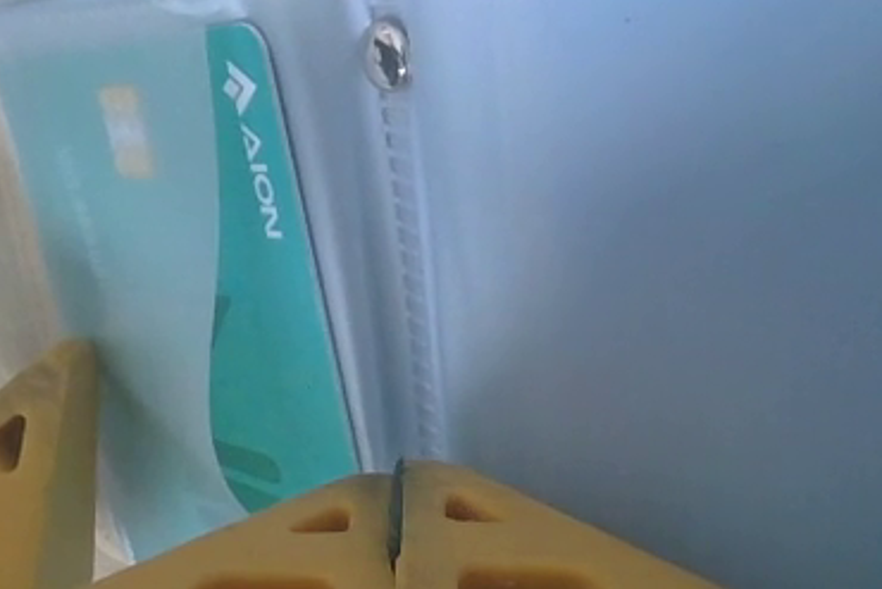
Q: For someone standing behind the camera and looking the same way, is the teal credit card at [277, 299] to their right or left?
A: Left
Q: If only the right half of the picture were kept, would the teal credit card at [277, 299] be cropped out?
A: Yes
